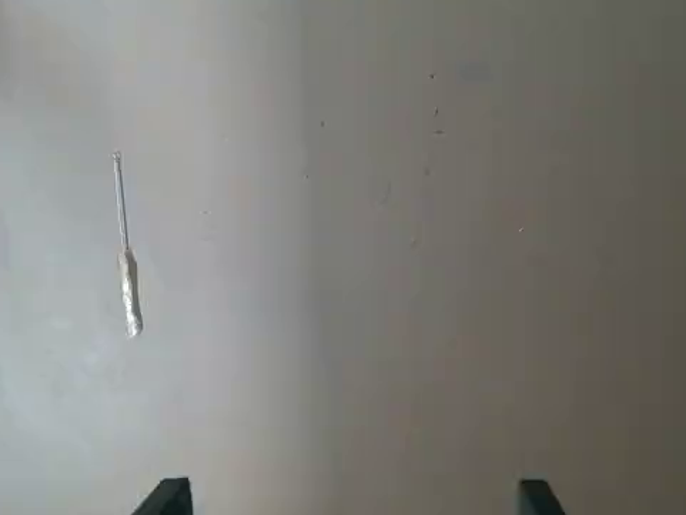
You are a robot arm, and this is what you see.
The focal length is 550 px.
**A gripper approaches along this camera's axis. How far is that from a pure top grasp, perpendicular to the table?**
~8 degrees

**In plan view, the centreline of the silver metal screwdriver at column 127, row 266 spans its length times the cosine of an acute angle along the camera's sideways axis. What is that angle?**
~87 degrees

